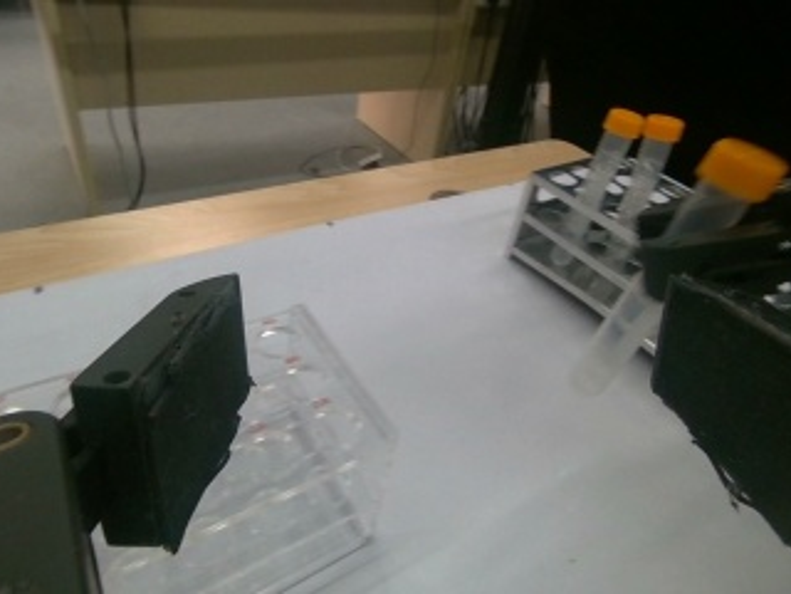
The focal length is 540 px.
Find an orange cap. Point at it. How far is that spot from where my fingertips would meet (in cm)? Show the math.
Where the fingertips would meet: pixel (442, 306), depth ≈ 11.2 cm
Orange cap: pixel (740, 167), depth ≈ 15.7 cm
Forward = object depth - fingertip depth = 15.7 - 11.2 = 4.5 cm
Right of the fingertips ≈ 9.2 cm
Down from the fingertips ≈ -4.0 cm
Distance = √(forward² + right² + down²) = √(4.5² + 9.2² + (-4.0)²) = 11.0 cm
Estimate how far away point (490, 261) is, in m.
0.414
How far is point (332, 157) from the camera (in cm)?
208.1
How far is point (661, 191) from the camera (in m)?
0.379
